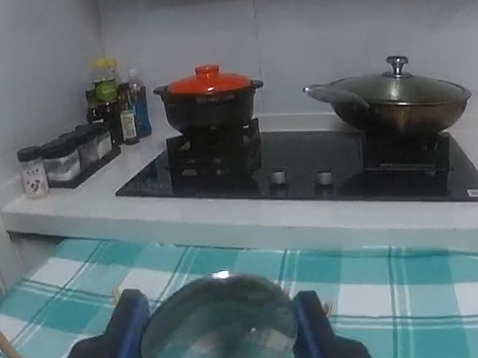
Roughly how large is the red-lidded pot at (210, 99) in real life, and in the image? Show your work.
Actual size: about 19.9 cm
Edge pixels: (164, 102), (254, 93)
Apparent size = sqrt((254 - 164)^2 + (102 - 93)^2) = 90 px
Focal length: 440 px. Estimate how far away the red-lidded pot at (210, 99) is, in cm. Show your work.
Depth = focal length * actual size / apparent size = 440 * 19.9 / 90 = 97.3 cm
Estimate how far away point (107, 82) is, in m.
1.190
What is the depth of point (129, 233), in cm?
81.0
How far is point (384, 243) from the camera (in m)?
0.680
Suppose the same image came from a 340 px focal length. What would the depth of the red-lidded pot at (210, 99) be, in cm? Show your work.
Depth = focal length * actual size / apparent size = 340 * 19.9 / 90 = 75.2 cm
